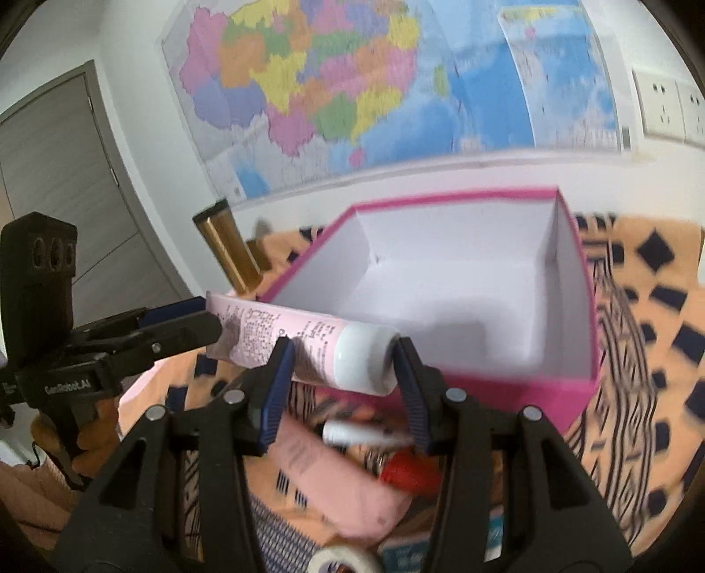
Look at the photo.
Compute the depth of pixel x=340, y=118 in camera coordinates.
381 millimeters
Guess how far pixel x=342, y=59 is from the lens.
310 millimeters
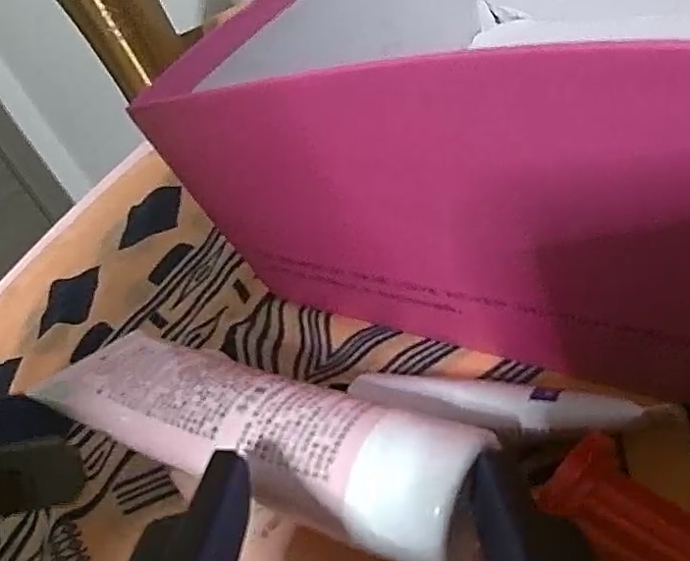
Compute the depth of pixel x=528, y=453 in camera coordinates.
138 millimeters
Guess how far pixel x=410, y=468 is from the lens.
110 millimeters
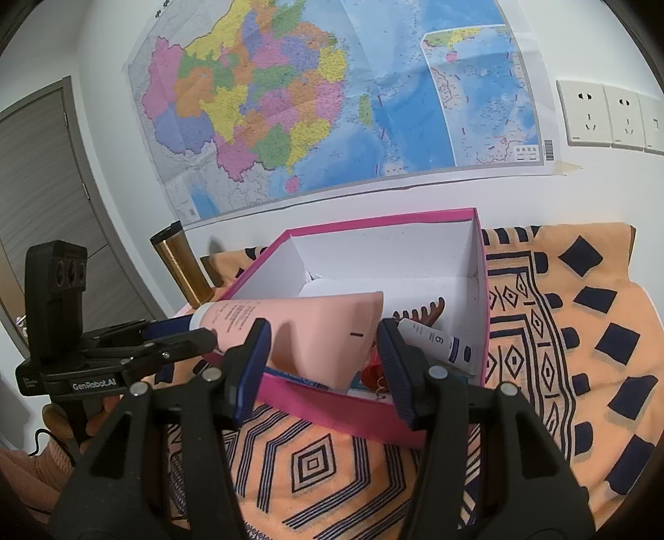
Compute the depth of pixel x=215, y=215 in camera coordinates.
610 millimeters
Guess how far pixel x=468, y=77 is from the lens.
215 millimeters
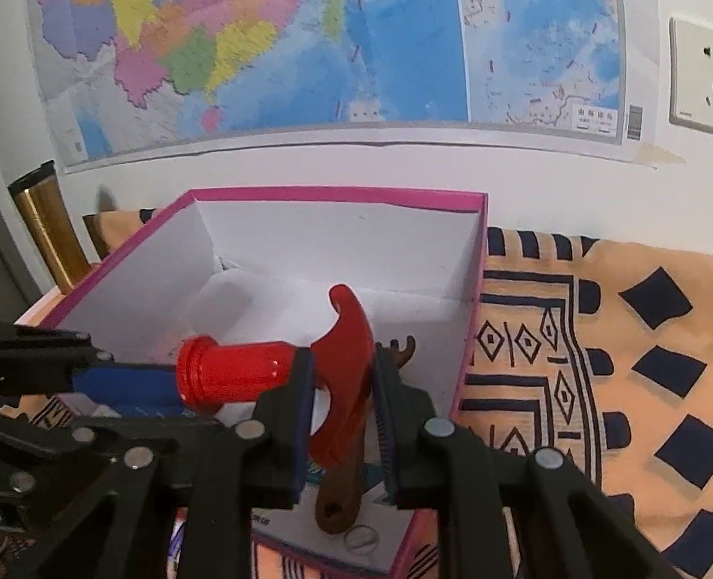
Compute the depth of pixel x=486, y=124 in camera coordinates.
260 millimeters
Guess how far pixel x=242, y=60 is from the lens.
298 millimeters
